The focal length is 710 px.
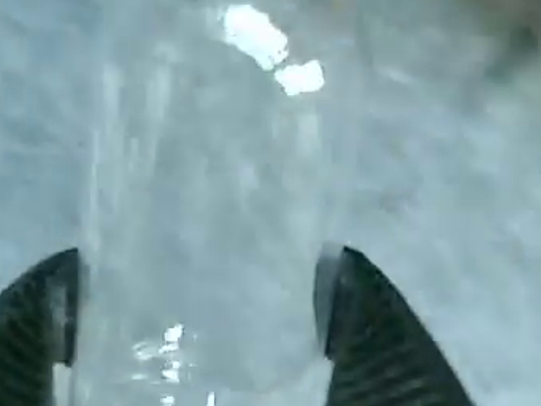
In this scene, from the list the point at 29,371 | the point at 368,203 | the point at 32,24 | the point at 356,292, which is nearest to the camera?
the point at 29,371

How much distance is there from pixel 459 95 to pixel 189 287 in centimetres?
11.2

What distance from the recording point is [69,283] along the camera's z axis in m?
0.113

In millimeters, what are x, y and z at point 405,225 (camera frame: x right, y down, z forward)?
(41, 7, 225)

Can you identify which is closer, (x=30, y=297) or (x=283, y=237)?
(x=30, y=297)

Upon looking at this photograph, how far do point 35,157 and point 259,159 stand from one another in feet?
0.356

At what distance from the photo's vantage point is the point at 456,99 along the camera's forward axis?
0.680ft

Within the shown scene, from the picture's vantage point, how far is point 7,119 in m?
0.203

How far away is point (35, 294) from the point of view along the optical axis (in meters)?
0.107

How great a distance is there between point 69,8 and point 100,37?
1.1cm

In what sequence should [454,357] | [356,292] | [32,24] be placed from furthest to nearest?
[454,357] > [32,24] > [356,292]

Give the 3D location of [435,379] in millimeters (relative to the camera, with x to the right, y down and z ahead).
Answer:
(21, 22, 95)

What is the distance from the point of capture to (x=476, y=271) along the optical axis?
233 mm

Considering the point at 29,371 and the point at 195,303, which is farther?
the point at 195,303

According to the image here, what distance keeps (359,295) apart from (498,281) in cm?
13.5

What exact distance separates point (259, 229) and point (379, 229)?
10.3 cm

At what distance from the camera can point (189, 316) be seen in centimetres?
13.5

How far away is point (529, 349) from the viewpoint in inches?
9.71

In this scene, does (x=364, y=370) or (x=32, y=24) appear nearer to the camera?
(x=364, y=370)

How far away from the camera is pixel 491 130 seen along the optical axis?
212 mm

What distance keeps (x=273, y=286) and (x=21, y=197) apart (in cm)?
11.4

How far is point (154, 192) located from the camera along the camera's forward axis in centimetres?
12.6

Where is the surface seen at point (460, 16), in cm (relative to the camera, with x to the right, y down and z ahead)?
(5.2, -5.1, 19.7)
